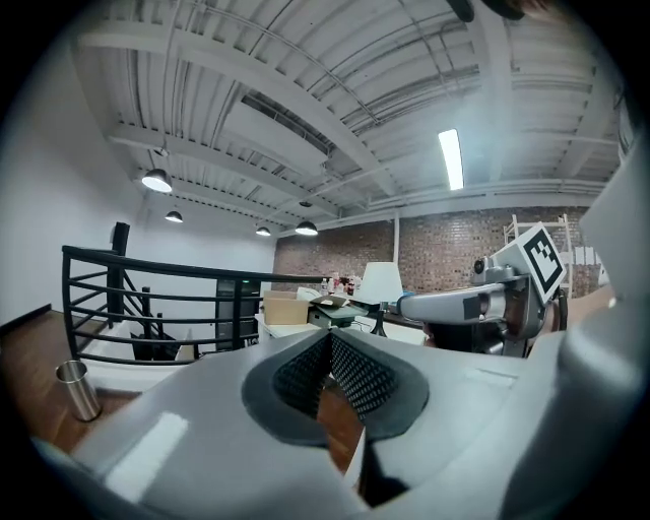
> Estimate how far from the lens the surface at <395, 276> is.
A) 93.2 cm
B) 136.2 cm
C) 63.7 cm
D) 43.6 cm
C) 63.7 cm
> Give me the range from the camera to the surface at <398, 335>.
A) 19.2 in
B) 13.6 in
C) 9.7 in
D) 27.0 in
D) 27.0 in
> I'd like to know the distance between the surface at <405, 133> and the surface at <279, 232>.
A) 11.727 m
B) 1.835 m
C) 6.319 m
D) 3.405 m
C) 6.319 m
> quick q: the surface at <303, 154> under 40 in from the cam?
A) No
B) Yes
A) No
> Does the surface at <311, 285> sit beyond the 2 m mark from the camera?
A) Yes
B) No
A) Yes
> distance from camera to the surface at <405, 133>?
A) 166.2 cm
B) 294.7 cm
A) 166.2 cm
